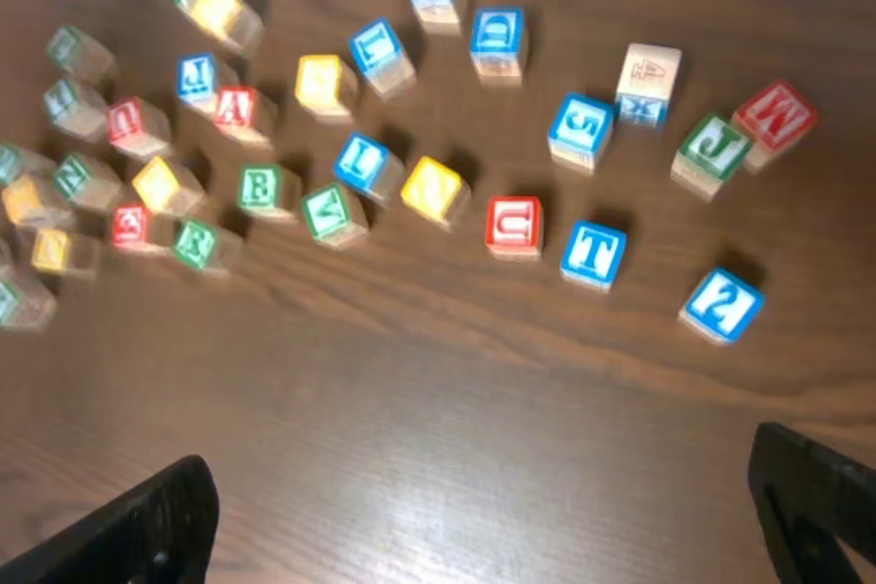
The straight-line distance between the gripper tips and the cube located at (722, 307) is 231mm.
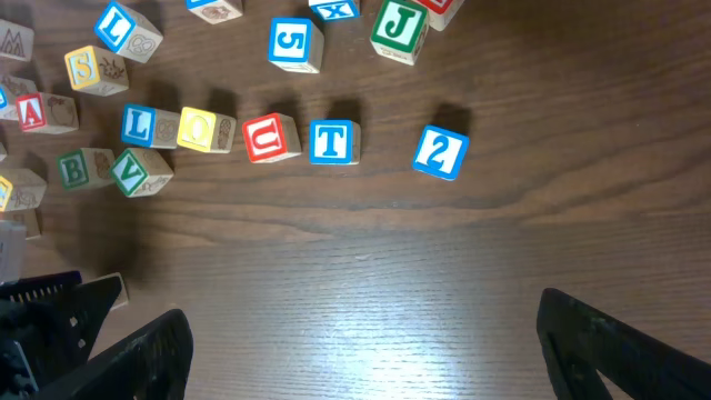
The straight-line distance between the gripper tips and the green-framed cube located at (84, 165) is 309mm.
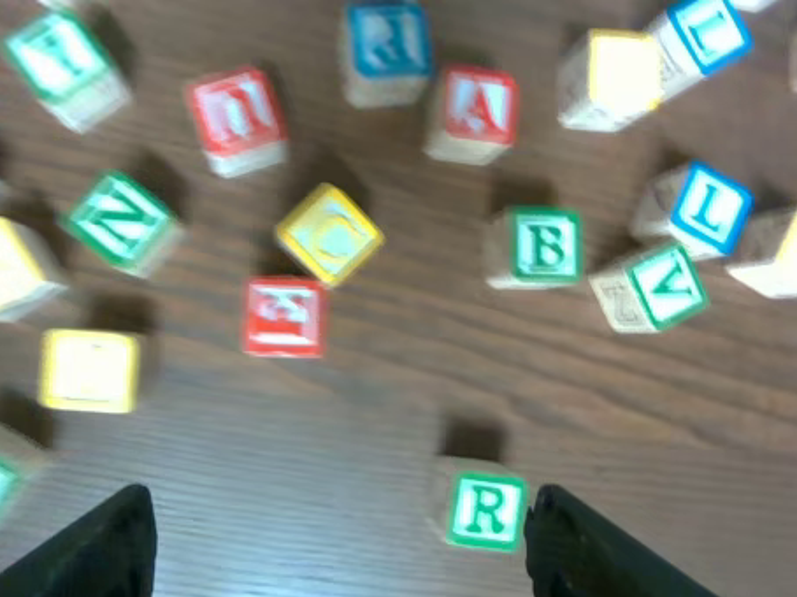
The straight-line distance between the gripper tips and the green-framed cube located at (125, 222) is 162mm.
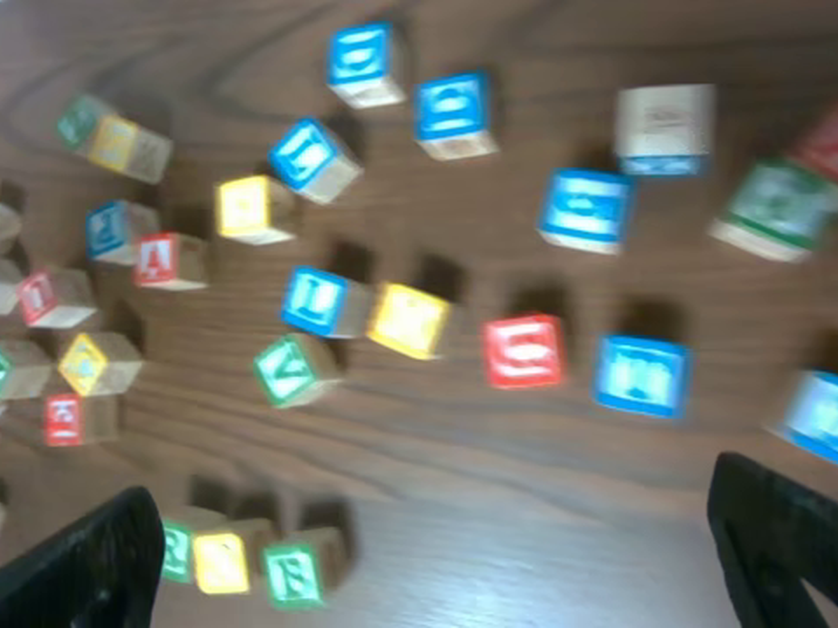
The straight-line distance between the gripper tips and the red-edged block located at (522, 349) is 166mm.
